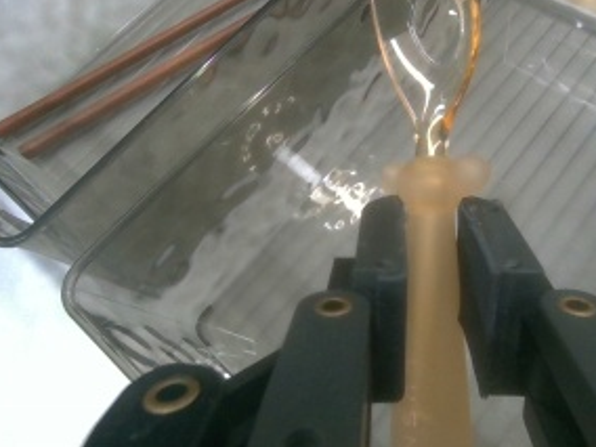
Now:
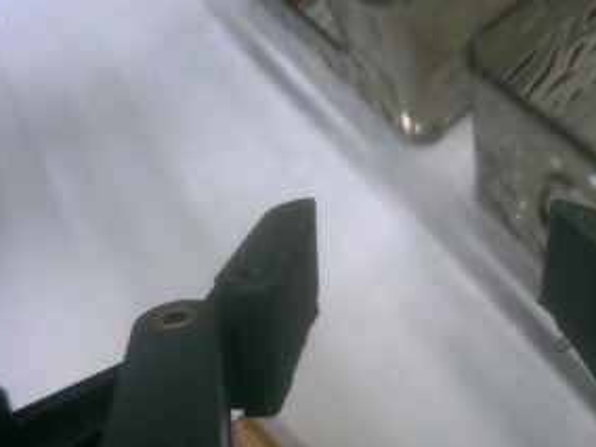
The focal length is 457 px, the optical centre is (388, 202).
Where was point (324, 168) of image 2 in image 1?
[65, 329]
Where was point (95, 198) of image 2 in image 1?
out of view
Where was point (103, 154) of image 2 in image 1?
out of view
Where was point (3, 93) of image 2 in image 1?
out of view
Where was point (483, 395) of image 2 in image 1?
out of view
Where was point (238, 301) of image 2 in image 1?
on the gripper
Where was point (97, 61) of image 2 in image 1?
out of view
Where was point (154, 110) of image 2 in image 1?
out of view
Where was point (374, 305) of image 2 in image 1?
out of view
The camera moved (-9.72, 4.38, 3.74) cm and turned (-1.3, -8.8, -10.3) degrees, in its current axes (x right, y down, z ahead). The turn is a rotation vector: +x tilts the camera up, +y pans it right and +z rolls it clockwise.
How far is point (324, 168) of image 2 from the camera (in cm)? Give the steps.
Same point in image 1: (65, 329)
Lens distortion: small
Corrected for the turn = (65, 329) rotated by (1.3, 8.8, 10.3) degrees = (147, 259)
Shift in x = 147 - 324 = -177 px
Pixels from centre = 147 - 388 = -241 px
Depth = (focal length · move right - pixels from centre · move ahead) / shift = (457 · (-9.72) - (-241) · 3.74) / (-177) = (-4442.04 - (-901.34)) / (-177) = -3540.7 / (-177) = 20.0 cm
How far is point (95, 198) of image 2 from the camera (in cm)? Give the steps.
Same point in image 1: out of view, so can't triangulate
Depth by eye ≈ 21.2 cm
